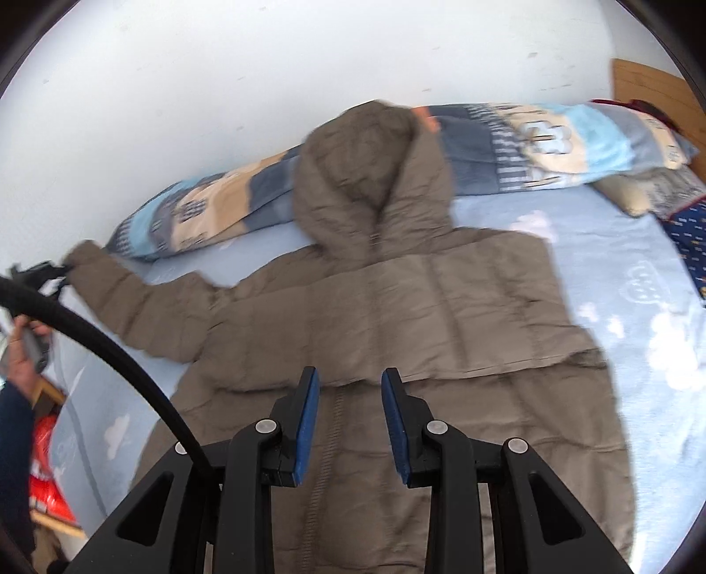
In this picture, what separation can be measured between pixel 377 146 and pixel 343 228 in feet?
0.543

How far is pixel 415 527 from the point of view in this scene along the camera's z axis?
14.6 centimetres

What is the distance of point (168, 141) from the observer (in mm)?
874

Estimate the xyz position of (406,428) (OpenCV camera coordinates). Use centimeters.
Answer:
(1.8, 4.0, 7.8)

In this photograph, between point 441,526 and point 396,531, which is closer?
point 441,526

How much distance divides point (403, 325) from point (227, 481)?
8.47 inches

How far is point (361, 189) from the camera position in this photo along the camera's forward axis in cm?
45.6

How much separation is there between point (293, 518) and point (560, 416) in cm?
23.0

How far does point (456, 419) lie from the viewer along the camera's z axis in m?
0.186

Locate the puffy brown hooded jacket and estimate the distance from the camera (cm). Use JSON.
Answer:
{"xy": [397, 318], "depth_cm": 25.8}

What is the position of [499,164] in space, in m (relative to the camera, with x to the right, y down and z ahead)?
(0.294, -0.269, 0.425)

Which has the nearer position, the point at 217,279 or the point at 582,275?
the point at 582,275

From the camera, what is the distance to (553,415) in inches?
5.99

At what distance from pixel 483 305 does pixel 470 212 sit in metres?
0.291

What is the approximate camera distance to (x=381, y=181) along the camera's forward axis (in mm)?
435

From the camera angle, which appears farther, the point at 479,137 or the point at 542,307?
the point at 479,137

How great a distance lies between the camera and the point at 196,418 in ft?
0.857

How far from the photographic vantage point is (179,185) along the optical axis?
0.869 meters
